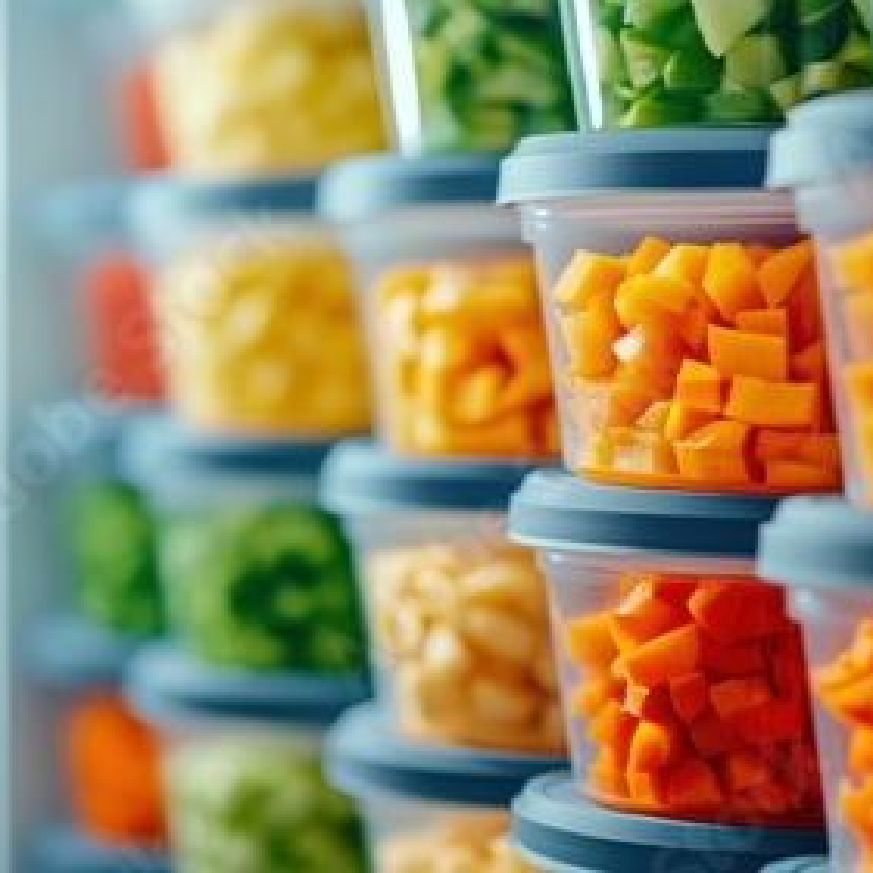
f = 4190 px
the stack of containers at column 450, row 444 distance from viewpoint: 1.25 m
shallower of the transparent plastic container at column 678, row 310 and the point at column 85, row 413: The transparent plastic container at column 678, row 310
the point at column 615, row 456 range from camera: 1.11 m
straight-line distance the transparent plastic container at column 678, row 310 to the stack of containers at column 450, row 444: 0.20 m
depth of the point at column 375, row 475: 1.28 m
